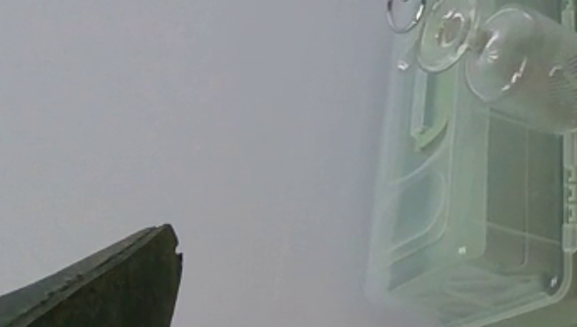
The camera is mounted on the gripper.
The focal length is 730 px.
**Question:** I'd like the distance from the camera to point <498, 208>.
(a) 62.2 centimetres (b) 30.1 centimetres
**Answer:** (a) 62.2 centimetres

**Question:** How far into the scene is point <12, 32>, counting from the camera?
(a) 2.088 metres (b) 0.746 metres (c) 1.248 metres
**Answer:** (b) 0.746 metres

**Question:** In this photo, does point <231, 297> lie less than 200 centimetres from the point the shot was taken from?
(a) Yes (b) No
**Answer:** (a) Yes

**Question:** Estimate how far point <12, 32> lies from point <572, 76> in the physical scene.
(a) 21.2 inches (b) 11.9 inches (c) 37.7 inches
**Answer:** (a) 21.2 inches

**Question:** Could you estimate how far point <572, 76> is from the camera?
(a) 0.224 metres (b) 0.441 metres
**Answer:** (b) 0.441 metres

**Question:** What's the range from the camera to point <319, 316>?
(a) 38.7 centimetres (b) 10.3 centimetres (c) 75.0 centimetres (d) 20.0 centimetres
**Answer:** (c) 75.0 centimetres

